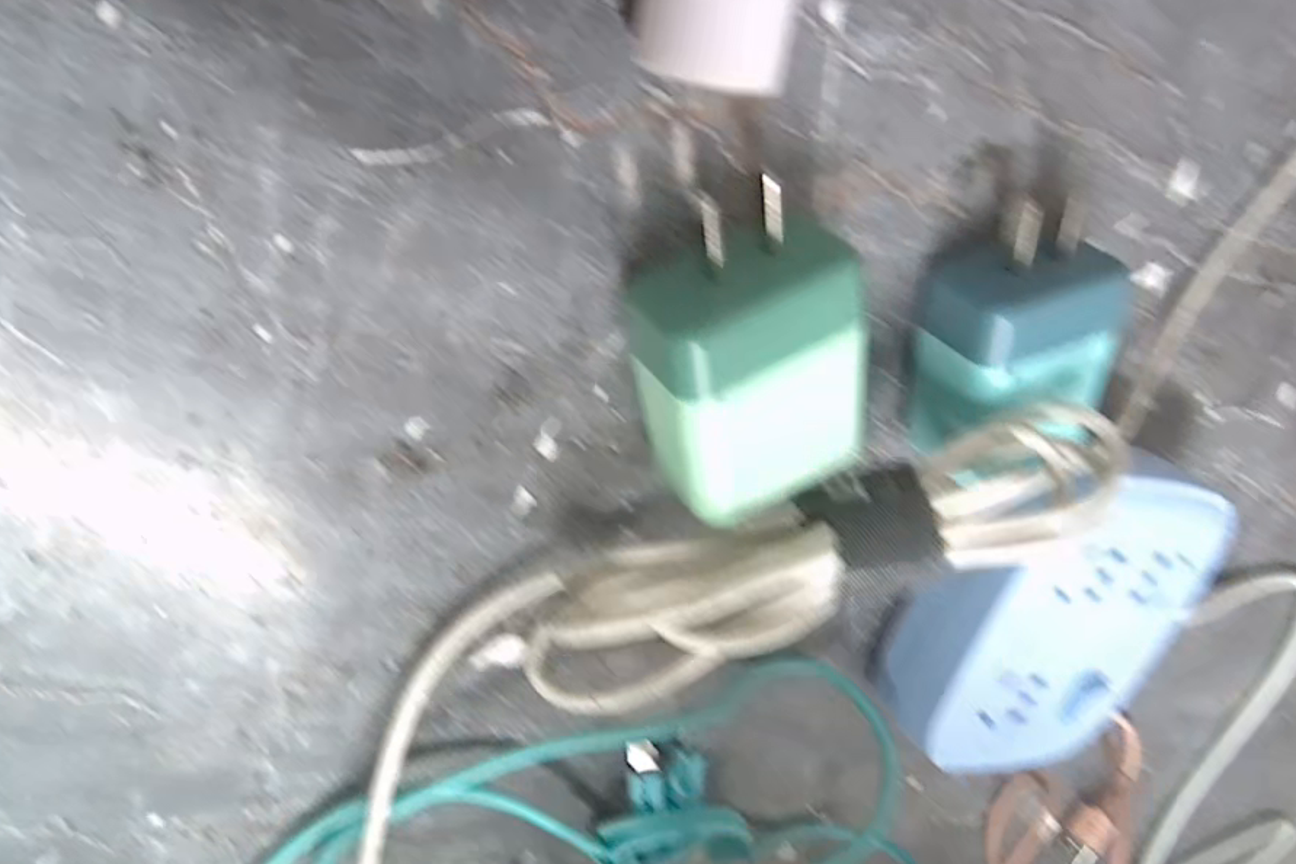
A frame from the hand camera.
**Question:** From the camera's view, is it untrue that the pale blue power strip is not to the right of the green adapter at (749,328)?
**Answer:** yes

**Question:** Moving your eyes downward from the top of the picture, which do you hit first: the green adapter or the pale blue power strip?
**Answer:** the green adapter

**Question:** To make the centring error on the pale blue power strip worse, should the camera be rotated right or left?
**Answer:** left

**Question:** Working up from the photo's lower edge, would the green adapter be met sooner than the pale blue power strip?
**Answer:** no

